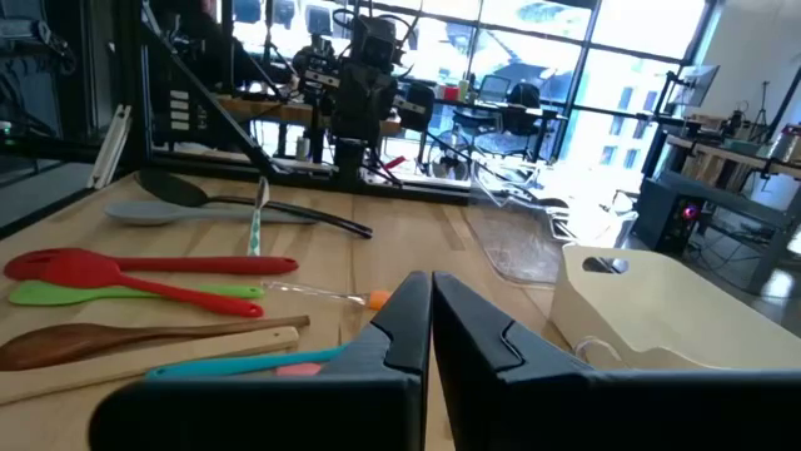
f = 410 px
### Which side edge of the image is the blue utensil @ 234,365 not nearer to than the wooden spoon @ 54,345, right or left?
left

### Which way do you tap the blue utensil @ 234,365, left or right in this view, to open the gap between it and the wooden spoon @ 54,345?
right

